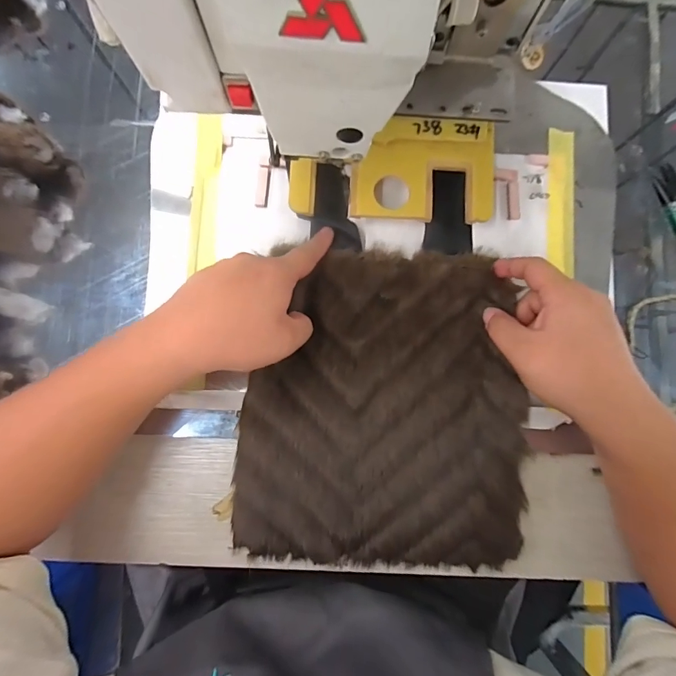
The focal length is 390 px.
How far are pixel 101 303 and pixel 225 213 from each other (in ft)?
0.455

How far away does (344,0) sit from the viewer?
0.162 meters

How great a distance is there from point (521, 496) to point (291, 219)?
0.324m

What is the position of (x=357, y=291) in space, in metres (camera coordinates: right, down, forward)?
(0.017, -0.041, 0.346)

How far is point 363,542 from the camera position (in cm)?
33.9

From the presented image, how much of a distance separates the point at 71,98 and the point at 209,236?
197 mm

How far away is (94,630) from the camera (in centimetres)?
56.5

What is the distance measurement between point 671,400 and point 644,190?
0.661 ft

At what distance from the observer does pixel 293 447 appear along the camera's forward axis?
0.333m

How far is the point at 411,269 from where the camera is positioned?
1.152 feet

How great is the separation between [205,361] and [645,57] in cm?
52.0

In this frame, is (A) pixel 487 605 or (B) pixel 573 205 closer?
(B) pixel 573 205

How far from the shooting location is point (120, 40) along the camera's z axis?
0.195 m

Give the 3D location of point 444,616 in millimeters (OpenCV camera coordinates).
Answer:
(112, 293, 413)

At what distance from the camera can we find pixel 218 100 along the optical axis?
0.771 feet

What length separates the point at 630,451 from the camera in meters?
0.266

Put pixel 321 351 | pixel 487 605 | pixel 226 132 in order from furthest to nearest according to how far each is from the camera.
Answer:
1. pixel 487 605
2. pixel 226 132
3. pixel 321 351

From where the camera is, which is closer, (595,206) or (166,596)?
(595,206)

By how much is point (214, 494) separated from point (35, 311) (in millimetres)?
236

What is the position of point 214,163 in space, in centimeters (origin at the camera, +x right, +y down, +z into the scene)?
(-11.6, -16.4, 36.9)

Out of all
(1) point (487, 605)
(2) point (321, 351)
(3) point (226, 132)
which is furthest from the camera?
(1) point (487, 605)

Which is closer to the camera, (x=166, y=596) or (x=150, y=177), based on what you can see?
(x=150, y=177)

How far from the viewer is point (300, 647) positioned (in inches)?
10.60
